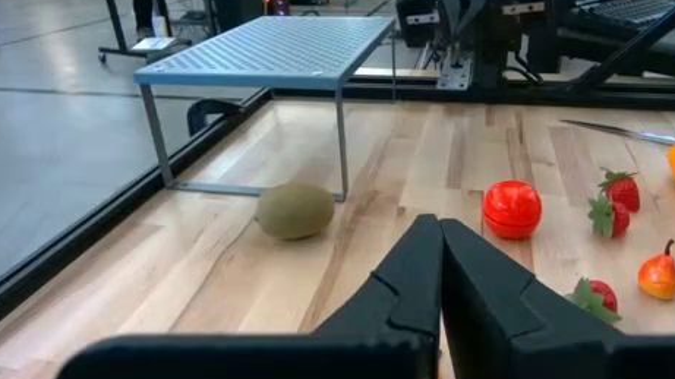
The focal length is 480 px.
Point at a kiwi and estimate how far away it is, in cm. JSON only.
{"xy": [295, 205], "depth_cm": 39.4}
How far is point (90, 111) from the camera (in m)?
2.756
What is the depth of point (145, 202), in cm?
45.4
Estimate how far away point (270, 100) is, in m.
0.649
